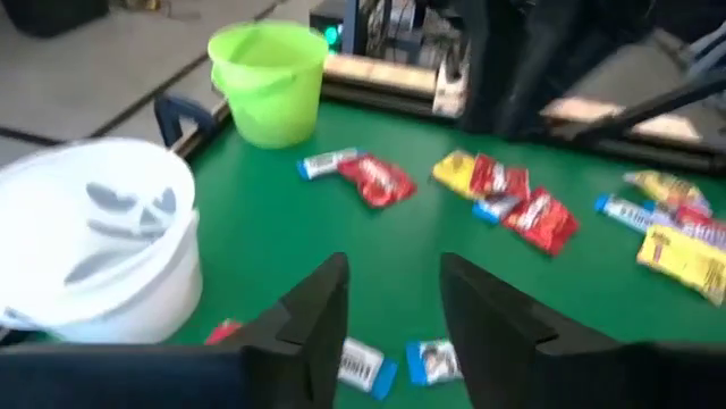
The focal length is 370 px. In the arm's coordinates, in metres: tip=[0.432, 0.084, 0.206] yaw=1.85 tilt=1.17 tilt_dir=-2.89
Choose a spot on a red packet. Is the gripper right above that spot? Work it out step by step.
Red packet: pixel (387, 186)
Going straight down, the gripper lands: below the picture
Offset right in the picture: about 0.026 m
Offset up in the picture: about 0.276 m
Picture right, in the arm's axes = (cos(yaw), sin(yaw)) = (cos(1.85), sin(1.85)) = (-0.276, 0.961)
Picture up, in the arm's axes = (-sin(yaw), cos(yaw)) = (-0.961, -0.276)
Move = offset right * picture right + offset up * picture up = 0.026 * (-0.276, 0.961) + 0.276 * (-0.961, -0.276) = (-0.272, -0.051) m
Target = tip + move = (0.432, 0.084) + (-0.272, -0.051) = (0.160, 0.033) m
Length of the move = sqrt((-0.272)^2 + (-0.051)^2) = 0.277 m
Lined up (within 0.02 m)? 0.277 >= 0.02, so no
